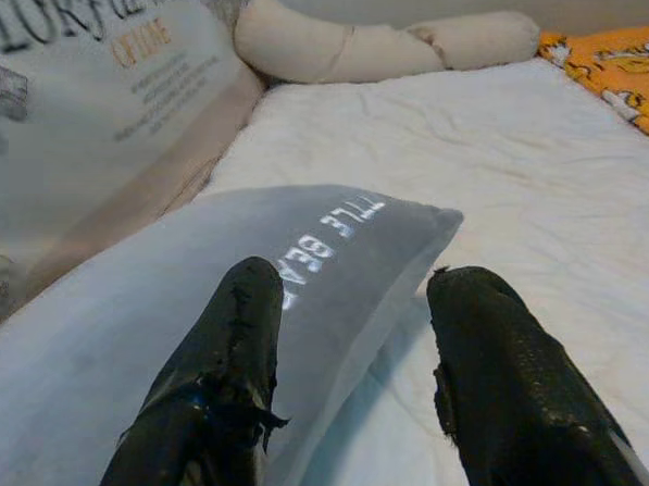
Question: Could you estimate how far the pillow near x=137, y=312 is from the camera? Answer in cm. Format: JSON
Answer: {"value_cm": 24.5}

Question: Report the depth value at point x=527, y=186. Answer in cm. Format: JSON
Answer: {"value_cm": 61.1}

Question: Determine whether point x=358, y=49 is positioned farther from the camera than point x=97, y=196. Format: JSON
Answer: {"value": true}

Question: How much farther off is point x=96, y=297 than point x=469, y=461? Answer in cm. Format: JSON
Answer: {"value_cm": 18.5}

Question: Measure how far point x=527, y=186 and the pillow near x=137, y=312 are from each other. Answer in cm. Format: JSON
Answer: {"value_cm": 54.1}

